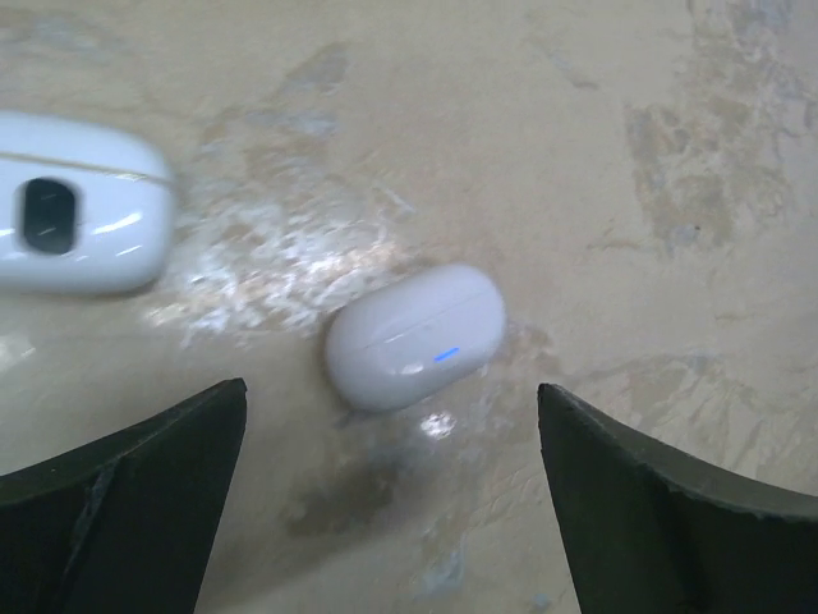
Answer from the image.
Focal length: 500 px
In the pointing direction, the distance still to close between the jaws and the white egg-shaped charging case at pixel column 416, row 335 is 2 centimeters.
